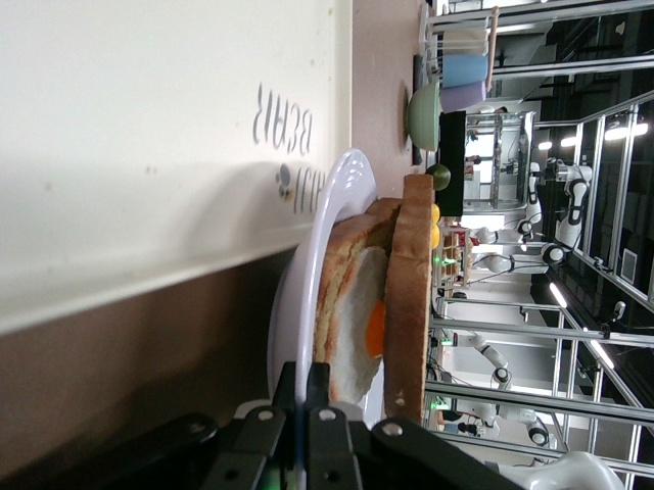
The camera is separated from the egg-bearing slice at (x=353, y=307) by 0.21 meters.
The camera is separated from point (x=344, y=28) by 0.32 meters.
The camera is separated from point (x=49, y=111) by 0.10 meters.
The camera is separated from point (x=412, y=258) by 0.21 meters.
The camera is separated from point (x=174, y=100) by 0.14 meters.
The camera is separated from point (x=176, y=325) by 0.15 meters.
